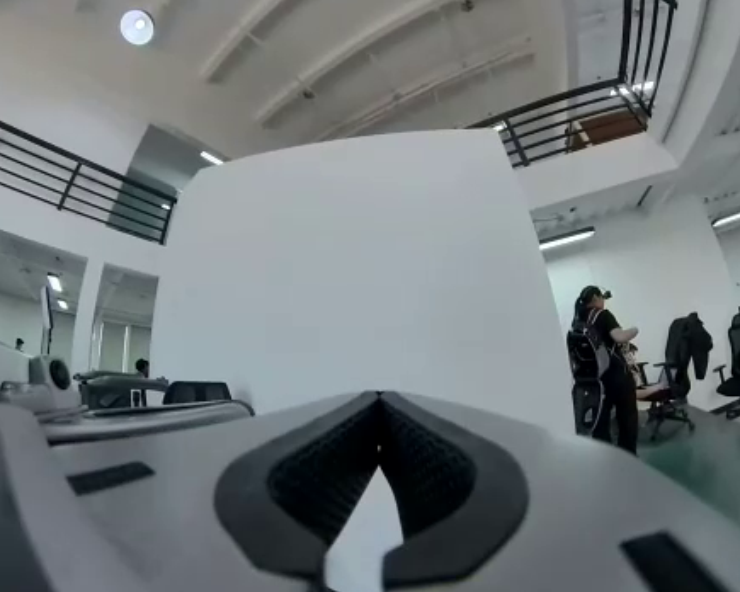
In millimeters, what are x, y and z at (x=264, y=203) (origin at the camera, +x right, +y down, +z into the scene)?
(-698, -594, 1540)

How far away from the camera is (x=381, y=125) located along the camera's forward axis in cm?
480.4

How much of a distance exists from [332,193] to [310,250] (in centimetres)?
31.1

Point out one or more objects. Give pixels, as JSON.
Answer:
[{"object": "person", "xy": [601, 358]}]

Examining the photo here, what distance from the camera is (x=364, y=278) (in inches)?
39.79

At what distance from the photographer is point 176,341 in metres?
2.020

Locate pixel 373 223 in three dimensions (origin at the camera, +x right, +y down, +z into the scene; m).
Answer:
(0.013, -0.299, 1.029)

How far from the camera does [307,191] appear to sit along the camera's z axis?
1315mm

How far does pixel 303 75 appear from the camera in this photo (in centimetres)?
351.6

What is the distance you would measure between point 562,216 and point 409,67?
3751 mm

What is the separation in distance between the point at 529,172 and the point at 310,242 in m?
2.141

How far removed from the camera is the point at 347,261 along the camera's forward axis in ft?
3.513

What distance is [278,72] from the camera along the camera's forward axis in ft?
11.201

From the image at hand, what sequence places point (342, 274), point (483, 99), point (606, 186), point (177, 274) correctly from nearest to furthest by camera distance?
1. point (342, 274)
2. point (606, 186)
3. point (177, 274)
4. point (483, 99)

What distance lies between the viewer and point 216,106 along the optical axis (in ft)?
12.024

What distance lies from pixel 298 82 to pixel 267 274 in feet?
14.325

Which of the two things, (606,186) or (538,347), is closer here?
(538,347)

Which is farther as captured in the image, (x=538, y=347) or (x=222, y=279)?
(x=222, y=279)
